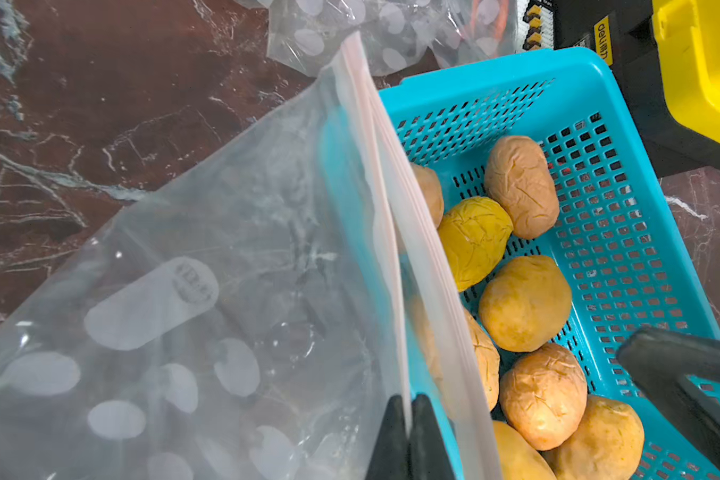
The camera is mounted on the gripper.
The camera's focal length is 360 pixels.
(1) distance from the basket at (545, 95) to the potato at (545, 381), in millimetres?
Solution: 217 mm
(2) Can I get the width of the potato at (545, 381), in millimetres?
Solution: 72 mm
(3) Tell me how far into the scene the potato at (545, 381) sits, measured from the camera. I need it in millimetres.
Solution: 267 mm
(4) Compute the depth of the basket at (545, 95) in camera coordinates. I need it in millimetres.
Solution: 310 mm
